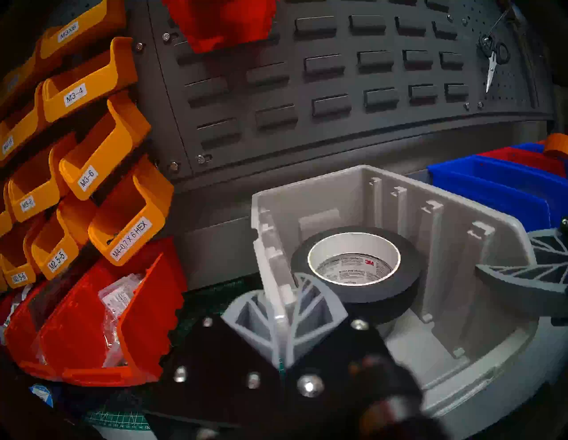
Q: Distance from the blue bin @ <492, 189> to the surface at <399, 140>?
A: Around 14.7 cm.
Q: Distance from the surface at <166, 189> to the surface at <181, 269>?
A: Around 10.4 cm.
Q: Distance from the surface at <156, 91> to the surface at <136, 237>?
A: Around 17.2 cm.
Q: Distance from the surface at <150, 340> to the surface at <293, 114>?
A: Around 28.3 cm.
